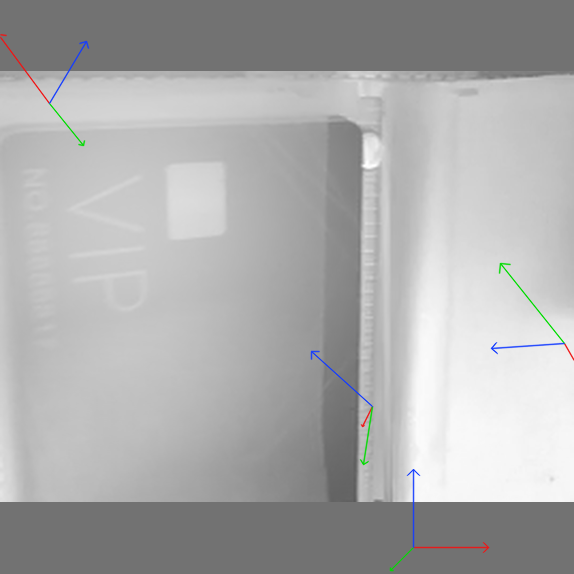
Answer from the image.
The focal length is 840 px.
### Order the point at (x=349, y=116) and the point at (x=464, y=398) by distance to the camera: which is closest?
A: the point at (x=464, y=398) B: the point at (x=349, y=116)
B

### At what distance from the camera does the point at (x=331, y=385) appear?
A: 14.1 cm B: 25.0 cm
A

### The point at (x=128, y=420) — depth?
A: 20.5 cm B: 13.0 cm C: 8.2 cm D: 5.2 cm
B

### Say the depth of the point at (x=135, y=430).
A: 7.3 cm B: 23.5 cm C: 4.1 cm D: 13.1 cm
D

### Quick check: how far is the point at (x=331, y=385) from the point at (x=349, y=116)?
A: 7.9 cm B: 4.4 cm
B

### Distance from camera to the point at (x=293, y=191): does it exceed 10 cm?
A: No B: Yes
B

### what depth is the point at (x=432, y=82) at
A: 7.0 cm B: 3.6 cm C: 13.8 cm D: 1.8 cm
C

